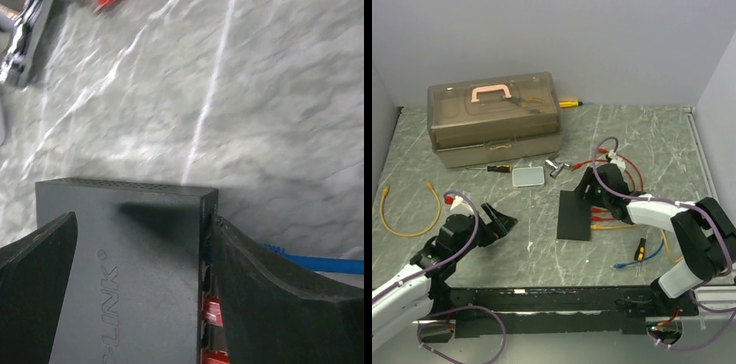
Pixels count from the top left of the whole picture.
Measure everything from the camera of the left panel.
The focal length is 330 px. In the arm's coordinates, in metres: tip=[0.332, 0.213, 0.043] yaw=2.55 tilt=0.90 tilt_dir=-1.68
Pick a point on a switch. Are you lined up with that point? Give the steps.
Switch: pixel (129, 265)
Going straight down, the gripper lands at: (145, 220)
Error right in the picture ≈ -0.008 m
Error up in the picture ≈ -0.024 m
Picture right, in the arm's axes = (cos(yaw), sin(yaw)) = (cos(2.55), sin(2.55)) = (-0.830, 0.558)
Picture up, in the arm's axes = (-sin(yaw), cos(yaw)) = (-0.558, -0.830)
Move = error right · picture right + error up · picture up = -0.008 · (-0.830, 0.558) + (-0.024) · (-0.558, -0.830) = (0.020, 0.015) m
New position = tip + move = (0.332, 0.213) + (0.020, 0.015) = (0.352, 0.228) m
Distance to move = √(0.020² + 0.015²) = 0.025 m
Lined up (within 0.02 m)? 0.025 ≥ 0.02, so no
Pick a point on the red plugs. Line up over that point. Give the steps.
Red plugs: pixel (211, 311)
Going straight down, the gripper lands at: (145, 220)
Error right in the picture ≈ 0.028 m
Error up in the picture ≈ -0.044 m
Picture right, in the arm's axes = (cos(yaw), sin(yaw)) = (cos(2.55), sin(2.55)) = (-0.830, 0.558)
Picture up, in the arm's axes = (-sin(yaw), cos(yaw)) = (-0.558, -0.830)
Move = error right · picture right + error up · picture up = 0.028 · (-0.830, 0.558) + (-0.044) · (-0.558, -0.830) = (0.001, 0.052) m
New position = tip + move = (0.332, 0.213) + (0.001, 0.052) = (0.333, 0.265) m
Distance to move = √(0.001² + 0.052²) = 0.052 m
Lined up to begin with (within 0.02 m)? 0.052 ≥ 0.02, so no
